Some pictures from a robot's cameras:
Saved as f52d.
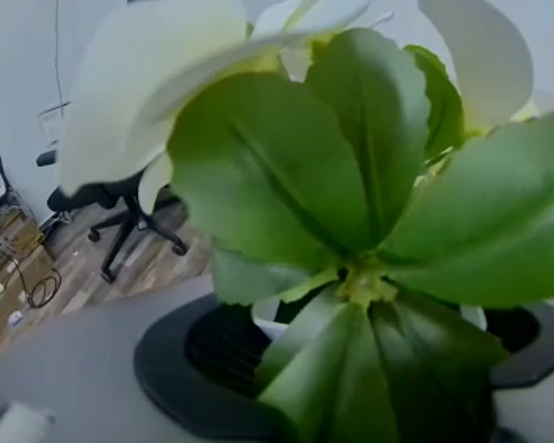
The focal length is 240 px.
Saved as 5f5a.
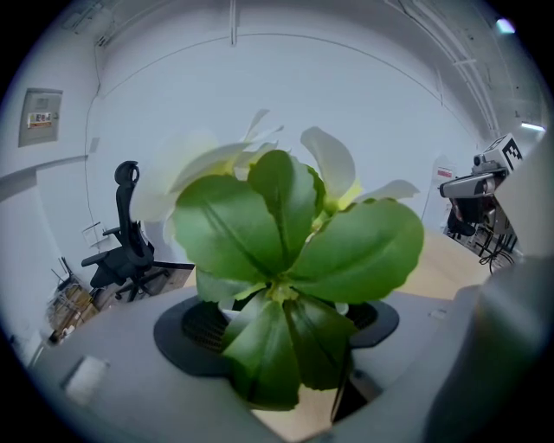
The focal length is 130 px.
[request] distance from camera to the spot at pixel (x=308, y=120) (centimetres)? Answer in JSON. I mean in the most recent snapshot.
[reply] {"estimate_cm": 76.9}
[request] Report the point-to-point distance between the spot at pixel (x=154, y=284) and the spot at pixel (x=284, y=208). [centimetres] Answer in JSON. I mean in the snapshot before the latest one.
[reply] {"estimate_cm": 121.8}
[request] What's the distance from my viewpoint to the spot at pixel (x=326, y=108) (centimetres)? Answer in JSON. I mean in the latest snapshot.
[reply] {"estimate_cm": 73.7}
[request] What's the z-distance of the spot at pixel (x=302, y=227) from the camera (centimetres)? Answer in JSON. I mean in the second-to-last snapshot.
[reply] {"estimate_cm": 7.0}
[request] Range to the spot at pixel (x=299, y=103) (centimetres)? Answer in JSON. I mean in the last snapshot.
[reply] {"estimate_cm": 71.6}
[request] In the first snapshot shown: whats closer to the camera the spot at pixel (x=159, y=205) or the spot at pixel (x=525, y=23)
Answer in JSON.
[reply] {"estimate": "spot at pixel (x=525, y=23)"}
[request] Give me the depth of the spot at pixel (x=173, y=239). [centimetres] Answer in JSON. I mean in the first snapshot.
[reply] {"estimate_cm": 121.7}
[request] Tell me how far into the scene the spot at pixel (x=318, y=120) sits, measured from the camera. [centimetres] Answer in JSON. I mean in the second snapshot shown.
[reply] {"estimate_cm": 77.2}
